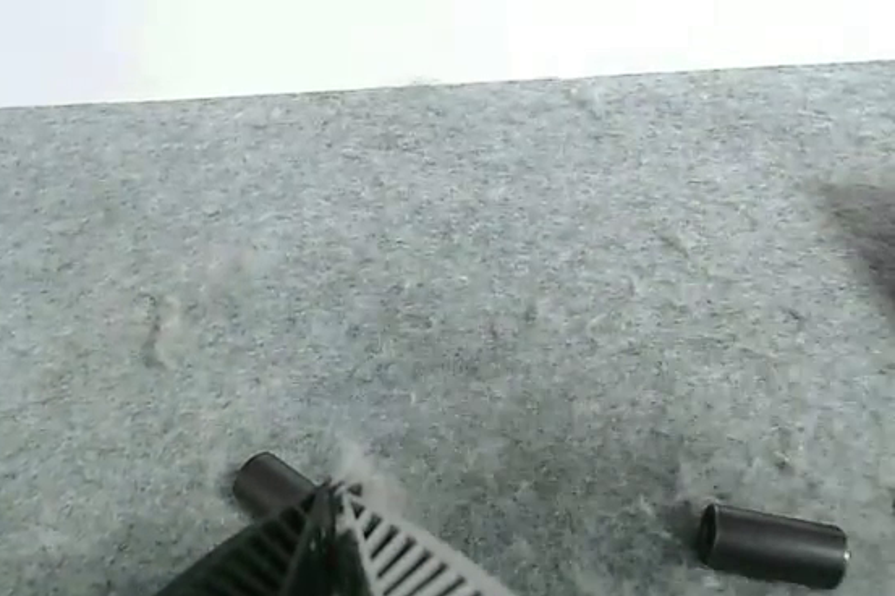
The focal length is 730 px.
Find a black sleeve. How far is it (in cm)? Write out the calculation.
Location: (272, 481)
Opposite edges: (246, 511), (290, 467)
Span in the image = √((290 − 246)² + (511 − 467)²) = 62 px
Real span ≈ 1.9 cm
Depth = focal length × real span ÷ span in the image = 730 × 1.9 ÷ 62 = 22.4 cm
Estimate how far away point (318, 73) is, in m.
0.411
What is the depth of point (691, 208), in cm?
32.2
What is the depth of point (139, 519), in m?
0.224
